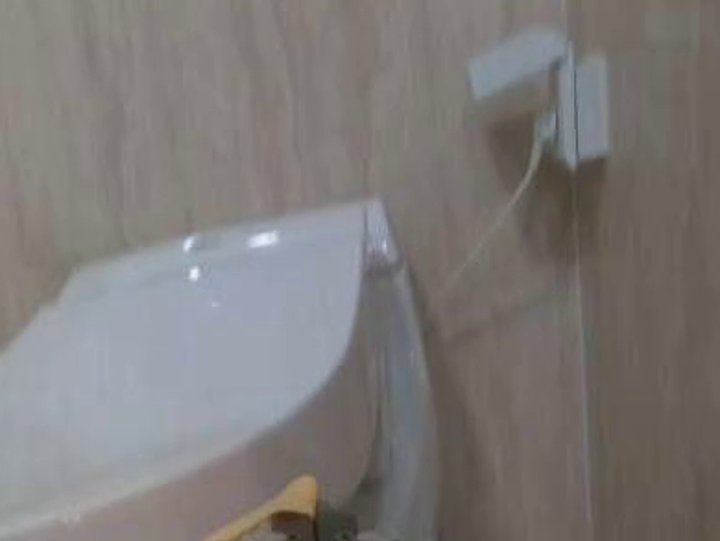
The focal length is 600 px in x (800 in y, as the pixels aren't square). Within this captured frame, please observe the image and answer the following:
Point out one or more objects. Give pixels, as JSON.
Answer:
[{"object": "toilet lid", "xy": [139, 431]}, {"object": "green-and-yellow loop tag", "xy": [298, 499]}]

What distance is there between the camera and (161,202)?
0.944m

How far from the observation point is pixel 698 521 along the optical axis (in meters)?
0.591

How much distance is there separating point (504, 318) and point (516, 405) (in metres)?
0.102

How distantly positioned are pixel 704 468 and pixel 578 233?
0.386m

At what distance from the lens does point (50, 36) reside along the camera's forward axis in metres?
0.921

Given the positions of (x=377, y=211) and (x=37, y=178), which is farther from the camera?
(x=37, y=178)

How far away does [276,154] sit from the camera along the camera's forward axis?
0.934 m

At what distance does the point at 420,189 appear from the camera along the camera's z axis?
3.057 ft

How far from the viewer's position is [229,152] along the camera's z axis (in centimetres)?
93.5

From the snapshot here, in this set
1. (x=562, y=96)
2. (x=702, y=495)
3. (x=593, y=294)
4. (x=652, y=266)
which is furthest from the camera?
(x=593, y=294)

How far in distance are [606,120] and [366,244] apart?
0.316 m

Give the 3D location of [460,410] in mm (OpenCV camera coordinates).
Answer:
(154, 166, 948)

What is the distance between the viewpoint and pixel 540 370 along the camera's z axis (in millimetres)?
927

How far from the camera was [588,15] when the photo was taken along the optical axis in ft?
2.647

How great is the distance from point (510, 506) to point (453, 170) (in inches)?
15.83

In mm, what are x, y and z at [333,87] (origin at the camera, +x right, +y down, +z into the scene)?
(-46, -206, 922)
